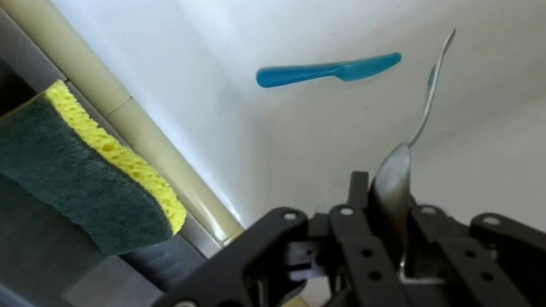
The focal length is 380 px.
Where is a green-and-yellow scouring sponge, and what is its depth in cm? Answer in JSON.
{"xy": [73, 176], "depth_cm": 23.2}
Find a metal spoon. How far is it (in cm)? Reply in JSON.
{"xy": [397, 167], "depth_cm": 13.9}
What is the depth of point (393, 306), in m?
0.08
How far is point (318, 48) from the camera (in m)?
0.44
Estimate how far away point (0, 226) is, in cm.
22.3
